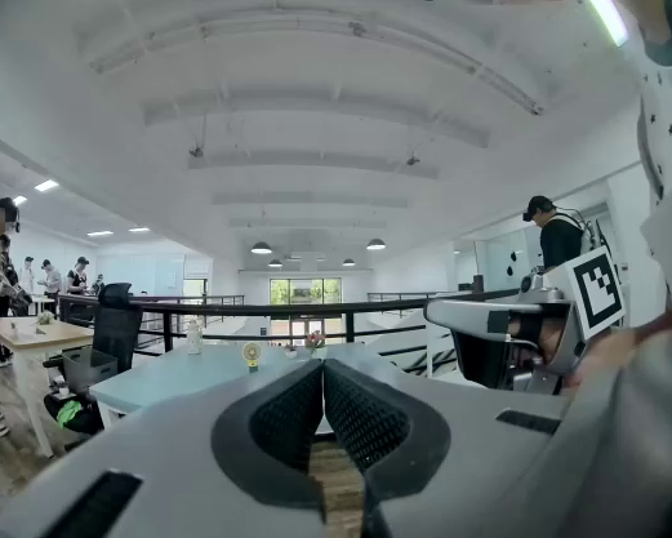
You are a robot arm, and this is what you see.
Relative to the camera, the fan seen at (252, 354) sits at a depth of 67.5 centimetres.
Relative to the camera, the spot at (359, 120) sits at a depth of 252.3 centimetres.
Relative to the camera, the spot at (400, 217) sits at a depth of 604.8 centimetres.
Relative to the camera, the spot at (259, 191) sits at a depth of 435.1 centimetres.
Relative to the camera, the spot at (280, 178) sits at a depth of 395.8 centimetres.
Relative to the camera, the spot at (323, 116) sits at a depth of 242.1 centimetres.
